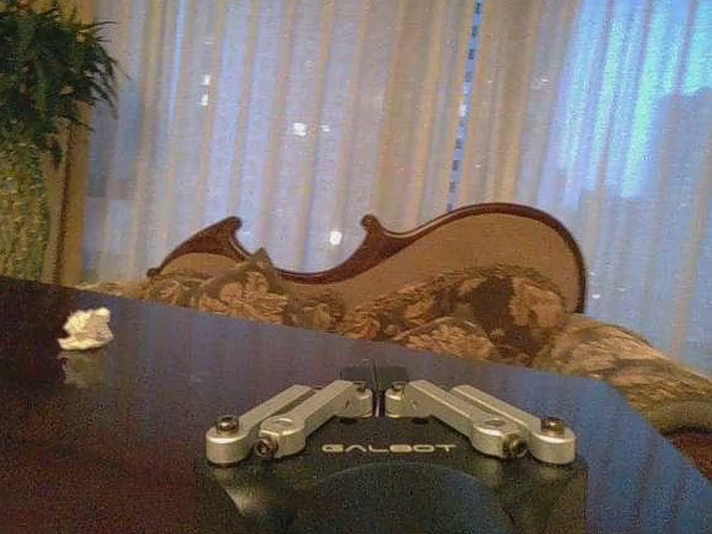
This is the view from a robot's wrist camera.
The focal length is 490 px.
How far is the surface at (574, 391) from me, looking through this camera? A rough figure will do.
Somewhere near 21in.

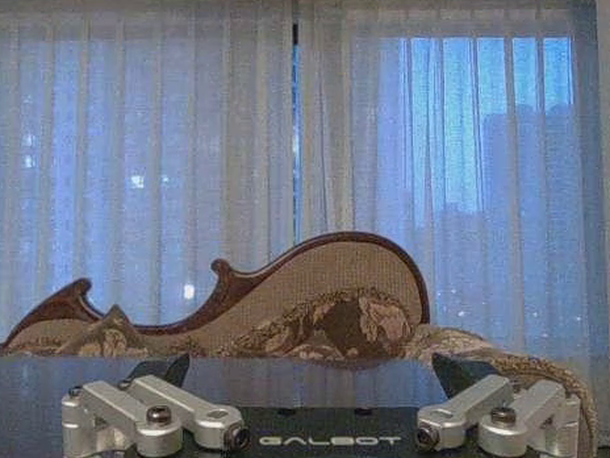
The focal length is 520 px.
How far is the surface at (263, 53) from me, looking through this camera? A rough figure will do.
Somewhere near 108in.

